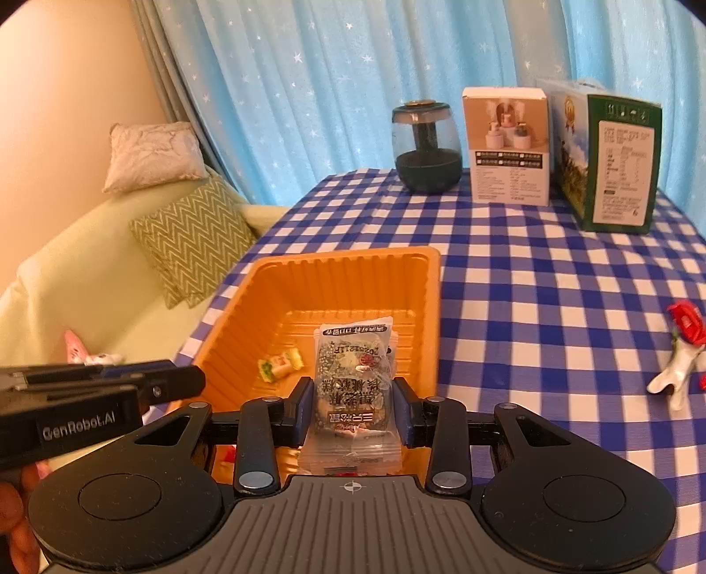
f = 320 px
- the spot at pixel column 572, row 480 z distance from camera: 5 cm.
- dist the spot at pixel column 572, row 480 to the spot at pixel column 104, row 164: 167 cm.
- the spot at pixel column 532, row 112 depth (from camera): 37 cm.
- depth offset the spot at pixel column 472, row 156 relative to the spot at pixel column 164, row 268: -62 cm.
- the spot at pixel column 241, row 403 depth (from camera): 31 cm.
